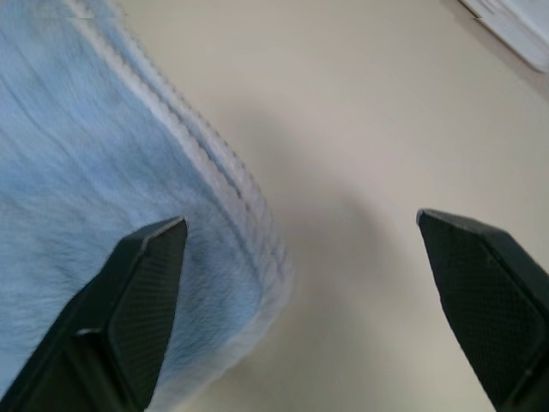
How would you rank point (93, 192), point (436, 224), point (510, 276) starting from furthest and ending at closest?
1. point (93, 192)
2. point (436, 224)
3. point (510, 276)

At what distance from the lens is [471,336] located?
7.4 centimetres

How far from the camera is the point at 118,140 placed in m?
0.13

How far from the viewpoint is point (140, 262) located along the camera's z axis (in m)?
0.07

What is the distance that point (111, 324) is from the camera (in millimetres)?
57

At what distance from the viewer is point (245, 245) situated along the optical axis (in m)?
0.13

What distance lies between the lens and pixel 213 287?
4.80 inches

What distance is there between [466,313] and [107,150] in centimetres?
13.0

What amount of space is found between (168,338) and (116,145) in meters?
0.09

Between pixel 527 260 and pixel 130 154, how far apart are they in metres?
0.13

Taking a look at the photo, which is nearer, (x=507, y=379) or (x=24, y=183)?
(x=507, y=379)

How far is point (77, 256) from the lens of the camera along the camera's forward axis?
11.5 centimetres

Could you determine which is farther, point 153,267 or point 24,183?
point 24,183

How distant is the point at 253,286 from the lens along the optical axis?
0.416 feet

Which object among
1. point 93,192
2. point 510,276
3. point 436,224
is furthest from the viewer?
point 93,192

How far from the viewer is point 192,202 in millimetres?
132

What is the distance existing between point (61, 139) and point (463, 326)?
14.8 cm

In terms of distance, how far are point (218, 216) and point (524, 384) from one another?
0.10 metres

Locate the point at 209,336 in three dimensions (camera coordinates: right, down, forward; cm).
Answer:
(-2.1, 4.5, 11.7)

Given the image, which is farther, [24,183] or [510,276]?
[24,183]

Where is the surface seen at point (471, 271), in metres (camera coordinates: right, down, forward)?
(0.045, 0.015, 0.074)

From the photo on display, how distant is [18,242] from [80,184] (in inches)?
1.10

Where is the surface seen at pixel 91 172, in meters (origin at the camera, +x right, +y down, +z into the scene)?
(-0.068, -0.013, 0.128)
